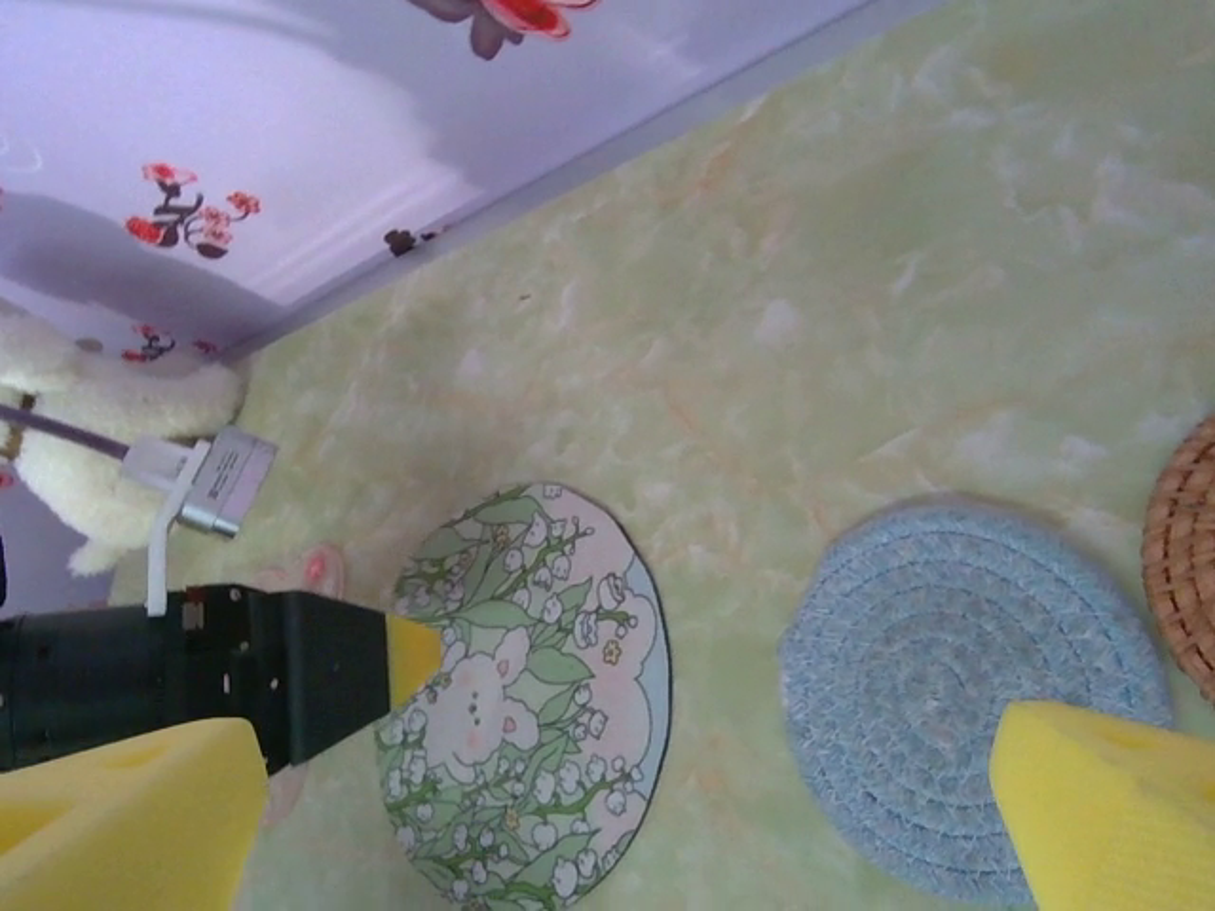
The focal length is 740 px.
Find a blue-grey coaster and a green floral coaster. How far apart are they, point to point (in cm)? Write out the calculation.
Blue-grey coaster: at (952, 612), depth ≈ 21.6 cm
Green floral coaster: at (521, 763), depth ≈ 30.5 cm
Gap in the image plane ≈ 16.0 cm
Depth gap = 30.5 − 21.6 = 8.9 cm
Total distance = √(gap in the image plane² + depth gap²) = √(16.0² + 8.9²) = 18.3 cm
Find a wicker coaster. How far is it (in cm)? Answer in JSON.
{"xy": [1179, 530], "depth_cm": 18.9}
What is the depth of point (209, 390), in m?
0.557
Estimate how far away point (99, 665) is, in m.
0.260
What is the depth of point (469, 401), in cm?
39.8
